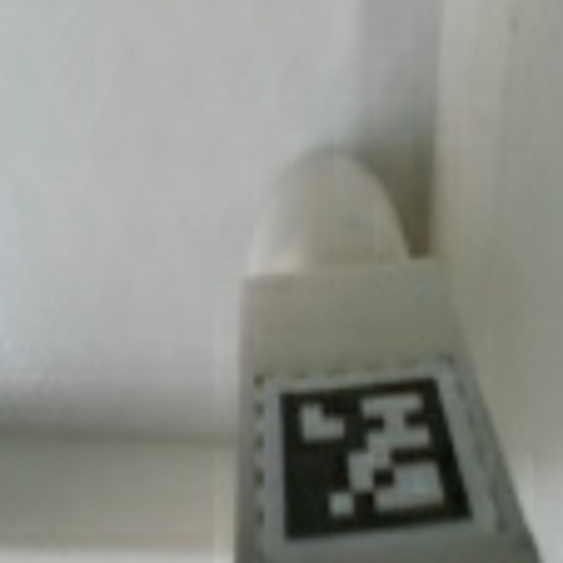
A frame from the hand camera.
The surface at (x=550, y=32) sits 122mm from the camera.
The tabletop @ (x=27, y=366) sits 159mm from the camera.
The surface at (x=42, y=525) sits 146mm from the camera.
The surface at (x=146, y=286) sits 157mm from the camera.
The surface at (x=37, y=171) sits 152mm from the camera.
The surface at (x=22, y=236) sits 155mm from the camera.
